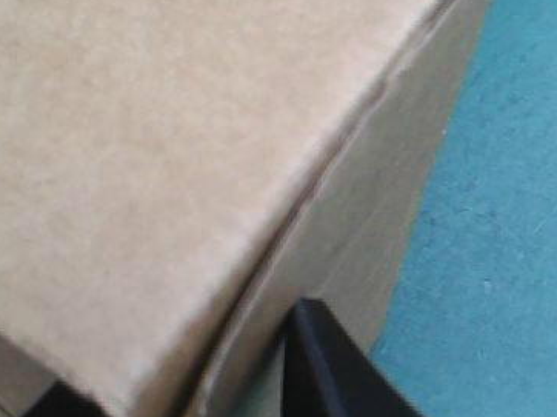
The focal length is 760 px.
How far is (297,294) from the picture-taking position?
0.11 metres

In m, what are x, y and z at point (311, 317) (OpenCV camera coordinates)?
(0.005, 0.016, 0.112)

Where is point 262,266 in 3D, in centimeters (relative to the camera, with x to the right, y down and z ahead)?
(-0.2, 0.7, 9.0)

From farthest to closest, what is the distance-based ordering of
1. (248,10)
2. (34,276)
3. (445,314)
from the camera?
(445,314) > (248,10) > (34,276)

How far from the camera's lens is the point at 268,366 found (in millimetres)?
119

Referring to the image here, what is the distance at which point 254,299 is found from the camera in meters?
0.09

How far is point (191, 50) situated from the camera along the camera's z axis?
0.10 metres

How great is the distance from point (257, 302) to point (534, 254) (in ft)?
0.69

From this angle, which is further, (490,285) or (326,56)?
(490,285)

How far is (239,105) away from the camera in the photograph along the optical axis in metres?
0.10

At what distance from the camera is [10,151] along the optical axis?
91 millimetres

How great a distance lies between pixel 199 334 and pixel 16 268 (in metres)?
0.02

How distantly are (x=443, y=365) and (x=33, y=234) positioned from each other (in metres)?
0.21

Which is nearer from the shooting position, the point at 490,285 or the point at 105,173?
the point at 105,173

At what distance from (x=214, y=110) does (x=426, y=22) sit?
1.31 inches

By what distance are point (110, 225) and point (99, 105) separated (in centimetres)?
1.8

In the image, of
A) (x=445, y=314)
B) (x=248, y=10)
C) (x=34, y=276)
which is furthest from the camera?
(x=445, y=314)

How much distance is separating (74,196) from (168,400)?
2.6 centimetres

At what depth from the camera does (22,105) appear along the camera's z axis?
94mm

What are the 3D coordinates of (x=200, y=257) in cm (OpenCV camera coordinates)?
(-0.9, 0.5, 8.5)

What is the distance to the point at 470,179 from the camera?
0.29 meters

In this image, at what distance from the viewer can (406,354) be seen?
27.3cm

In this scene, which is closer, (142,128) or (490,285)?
(142,128)
